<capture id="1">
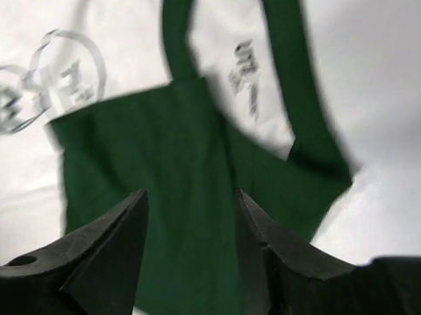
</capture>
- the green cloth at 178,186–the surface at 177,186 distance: 0.1cm
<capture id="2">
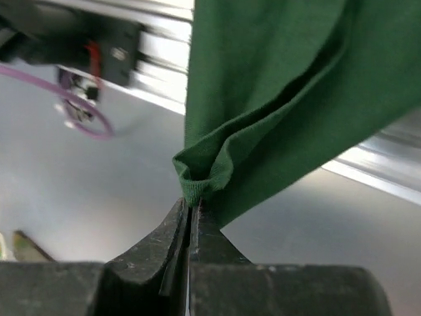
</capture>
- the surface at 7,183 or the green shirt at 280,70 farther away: The surface at 7,183
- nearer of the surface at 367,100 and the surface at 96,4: The surface at 367,100
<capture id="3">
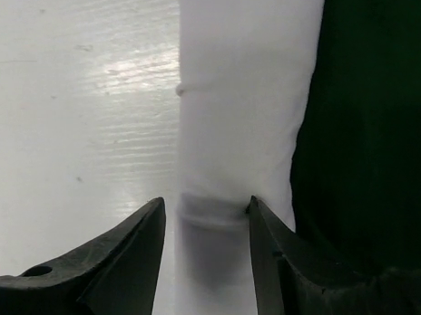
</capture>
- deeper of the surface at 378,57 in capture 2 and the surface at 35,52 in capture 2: The surface at 35,52 in capture 2
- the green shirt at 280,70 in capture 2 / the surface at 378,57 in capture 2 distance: 6.5cm
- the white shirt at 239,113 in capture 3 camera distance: 17.2cm
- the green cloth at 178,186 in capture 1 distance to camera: 27.4cm
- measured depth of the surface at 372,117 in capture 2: 22.8cm
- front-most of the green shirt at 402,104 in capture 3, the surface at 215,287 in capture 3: The green shirt at 402,104 in capture 3
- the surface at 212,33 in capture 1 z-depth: 23.3cm
